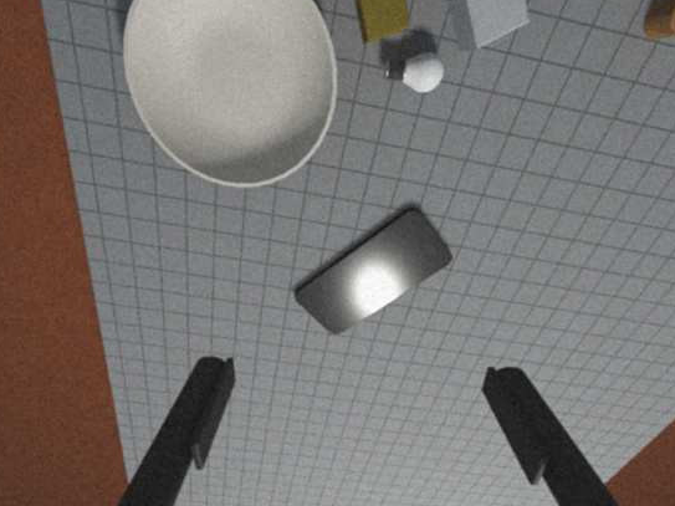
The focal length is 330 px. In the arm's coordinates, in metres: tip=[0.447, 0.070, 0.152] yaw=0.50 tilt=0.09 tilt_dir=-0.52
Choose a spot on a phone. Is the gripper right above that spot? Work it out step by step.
Phone: at (374, 272)
Going straight down, the gripper lands at: (334, 192)
Offset right in the picture ≈ 0.042 m
Offset up in the picture ≈ -0.082 m
Picture right, in the arm's axes = (cos(yaw), sin(yaw)) = (cos(0.50), sin(0.50)) = (0.878, 0.479)
Picture up, in the arm's axes = (-sin(yaw), cos(yaw)) = (-0.479, 0.878)
Move = offset right · picture right + offset up · picture up = 0.042 · (0.878, 0.479) + (-0.082) · (-0.479, 0.878) = (0.076, -0.052) m
Goal = tip + move = (0.447, 0.070) + (0.076, -0.052) = (0.523, 0.018) m
Distance to move = √(0.076² + (-0.052)²) = 0.092 m
Lined up (within 0.02 m)? 0.092 ≥ 0.02, so no
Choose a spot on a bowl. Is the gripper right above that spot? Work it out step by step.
Bowl: at (230, 71)
Going straight down, the gripper lands at: (334, 192)
Offset right in the picture ≈ -0.083 m
Offset up in the picture ≈ 0.096 m
Picture right, in the arm's axes = (cos(yaw), sin(yaw)) = (cos(0.50), sin(0.50)) = (0.878, 0.479)
Picture up, in the arm's axes = (-sin(yaw), cos(yaw)) = (-0.479, 0.878)
Move = offset right · picture right + offset up · picture up = -0.083 · (0.878, 0.479) + 0.096 · (-0.479, 0.878) = (-0.119, 0.045) m
Goal = tip + move = (0.447, 0.070) + (-0.119, 0.045) = (0.328, 0.115) m
Distance to move = √((-0.119)² + 0.045²) = 0.127 m
Lined up (within 0.02 m)? 0.127 ≥ 0.02, so no
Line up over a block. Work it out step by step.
Block: at (382, 9)
Going straight down, the gripper lands at: (334, 192)
Offset right in the picture ≈ 0.026 m
Offset up in the picture ≈ 0.132 m
Picture right, in the arm's axes = (cos(yaw), sin(yaw)) = (cos(0.50), sin(0.50)) = (0.878, 0.479)
Picture up, in the arm's axes = (-sin(yaw), cos(yaw)) = (-0.479, 0.878)
Move = offset right · picture right + offset up · picture up = 0.026 · (0.878, 0.479) + 0.132 · (-0.479, 0.878) = (-0.040, 0.128) m
Goal = tip + move = (0.447, 0.070) + (-0.040, 0.128) = (0.407, 0.198) m
Distance to move = √((-0.040)² + 0.128²) = 0.134 m
Lined up already (within 0.02 m)? 0.134 ≥ 0.02, so no
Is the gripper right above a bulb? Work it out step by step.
Bulb: at (417, 71)
Going straight down, the gripper lands at: (334, 192)
Offset right in the picture ≈ 0.056 m
Offset up in the picture ≈ 0.097 m
Picture right, in the arm's axes = (cos(yaw), sin(yaw)) = (cos(0.50), sin(0.50)) = (0.878, 0.479)
Picture up, in the arm's axes = (-sin(yaw), cos(yaw)) = (-0.479, 0.878)
Move = offset right · picture right + offset up · picture up = 0.056 · (0.878, 0.479) + 0.097 · (-0.479, 0.878) = (0.003, 0.112) m
Goal = tip + move = (0.447, 0.070) + (0.003, 0.112) = (0.450, 0.182) m
Distance to move = √(0.003² + 0.112²) = 0.112 m
Lined up (within 0.02 m)? 0.112 ≥ 0.02, so no
